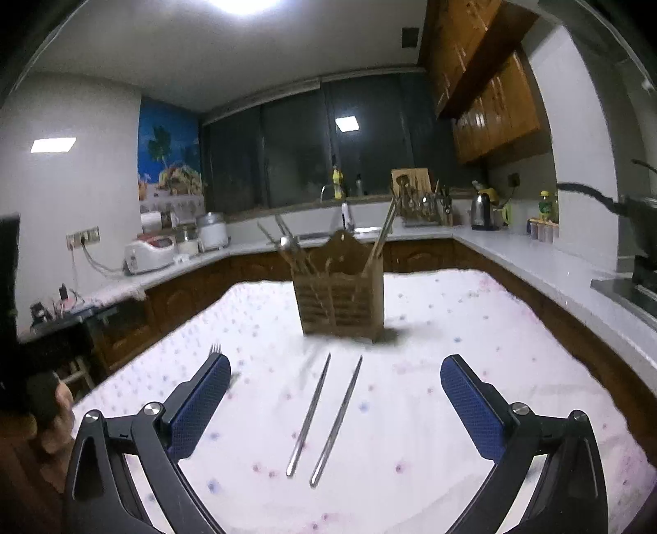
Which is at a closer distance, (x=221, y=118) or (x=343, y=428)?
(x=343, y=428)

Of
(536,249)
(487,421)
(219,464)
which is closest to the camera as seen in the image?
(487,421)

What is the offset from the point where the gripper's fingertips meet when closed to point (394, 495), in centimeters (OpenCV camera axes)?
(5.1, 14.3, 2.1)

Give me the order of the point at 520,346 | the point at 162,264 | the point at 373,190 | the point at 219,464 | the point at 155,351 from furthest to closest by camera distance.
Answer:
the point at 373,190
the point at 162,264
the point at 155,351
the point at 520,346
the point at 219,464

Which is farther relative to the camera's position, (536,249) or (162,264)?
(162,264)

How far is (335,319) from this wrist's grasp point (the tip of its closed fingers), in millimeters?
306

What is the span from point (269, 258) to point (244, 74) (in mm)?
1639

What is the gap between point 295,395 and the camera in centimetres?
30.2

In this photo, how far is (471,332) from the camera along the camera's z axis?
380 millimetres

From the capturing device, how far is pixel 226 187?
226.1cm

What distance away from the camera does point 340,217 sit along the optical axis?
1.96 metres

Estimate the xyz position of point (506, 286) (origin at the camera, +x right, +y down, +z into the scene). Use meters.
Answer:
(0.518, 0.014, 0.624)

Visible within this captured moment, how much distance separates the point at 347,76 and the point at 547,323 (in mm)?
2345

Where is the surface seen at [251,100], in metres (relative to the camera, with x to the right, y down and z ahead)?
(-0.799, -1.775, 1.916)

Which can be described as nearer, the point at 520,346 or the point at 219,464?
the point at 219,464

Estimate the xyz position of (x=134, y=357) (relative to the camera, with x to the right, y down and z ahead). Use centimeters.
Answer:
(-88.9, 34.3, 83.4)

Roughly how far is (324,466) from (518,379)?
0.26 metres

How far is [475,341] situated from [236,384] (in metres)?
0.37

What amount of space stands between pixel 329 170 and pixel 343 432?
2.12 m

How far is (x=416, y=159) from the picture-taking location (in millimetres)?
1848

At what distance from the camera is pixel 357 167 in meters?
1.98

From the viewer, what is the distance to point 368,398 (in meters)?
0.28

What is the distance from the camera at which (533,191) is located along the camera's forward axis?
108.7cm

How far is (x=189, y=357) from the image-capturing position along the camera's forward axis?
0.40 meters

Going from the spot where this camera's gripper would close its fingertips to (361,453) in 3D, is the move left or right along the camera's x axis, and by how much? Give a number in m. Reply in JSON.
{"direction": "right", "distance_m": 0.027}

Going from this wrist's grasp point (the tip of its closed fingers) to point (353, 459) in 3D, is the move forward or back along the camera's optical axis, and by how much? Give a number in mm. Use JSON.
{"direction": "forward", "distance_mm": 69}

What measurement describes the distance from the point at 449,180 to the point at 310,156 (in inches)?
47.64
